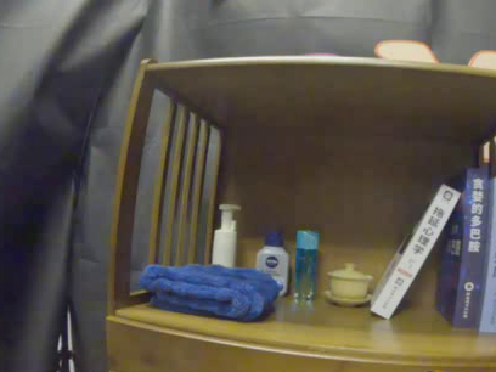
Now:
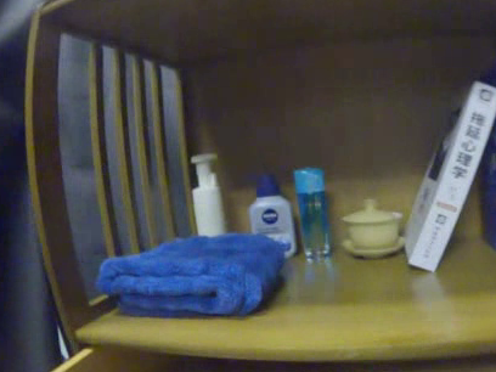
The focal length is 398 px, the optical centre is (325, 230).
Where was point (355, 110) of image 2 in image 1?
[354, 190]
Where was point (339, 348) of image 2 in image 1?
[309, 347]
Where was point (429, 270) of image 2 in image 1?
[385, 317]
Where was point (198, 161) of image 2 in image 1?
[225, 208]
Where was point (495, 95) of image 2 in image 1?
[454, 196]
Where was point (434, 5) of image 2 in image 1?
[428, 119]
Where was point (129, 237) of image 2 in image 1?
[165, 255]
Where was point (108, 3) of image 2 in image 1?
[190, 76]
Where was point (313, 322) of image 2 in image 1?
[293, 333]
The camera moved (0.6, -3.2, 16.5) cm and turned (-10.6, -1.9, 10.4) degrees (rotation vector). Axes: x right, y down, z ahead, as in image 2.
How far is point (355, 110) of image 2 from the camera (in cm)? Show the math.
Match in image 1: (354, 190)
Lens distortion: too large to triangulate
Depth ≈ 59.3 cm
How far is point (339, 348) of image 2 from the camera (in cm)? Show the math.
Match in image 1: (309, 347)
Lens distortion: too large to triangulate
Depth ≈ 28.5 cm
